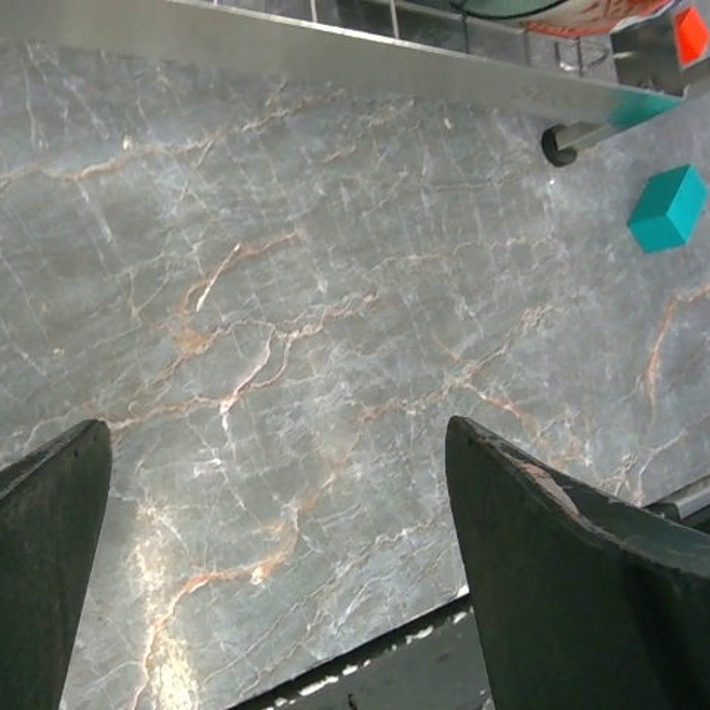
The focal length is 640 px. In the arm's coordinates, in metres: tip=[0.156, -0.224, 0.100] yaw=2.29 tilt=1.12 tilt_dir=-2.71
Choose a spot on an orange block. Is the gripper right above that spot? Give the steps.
Orange block: at (694, 36)
Going straight down, the gripper lands at: (149, 446)
Gap right in the picture ≈ 0.344 m
Gap up in the picture ≈ 0.261 m
Picture right, in the arm's axes = (cos(yaw), sin(yaw)) = (cos(2.29), sin(2.29)) = (-0.659, 0.752)
Picture up, in the arm's axes = (-sin(yaw), cos(yaw)) = (-0.752, -0.659)
Move = gap right × picture right + gap up × picture up = 0.344 × (-0.659, 0.752) + 0.261 × (-0.752, -0.659) = (-0.423, 0.087) m
Goal = tip + move = (0.156, -0.224) + (-0.423, 0.087) = (-0.267, -0.137) m
Length of the move = √((-0.423)² + 0.087²) = 0.432 m
Lined up (within 0.02 m)? 0.432 ≥ 0.02, so no
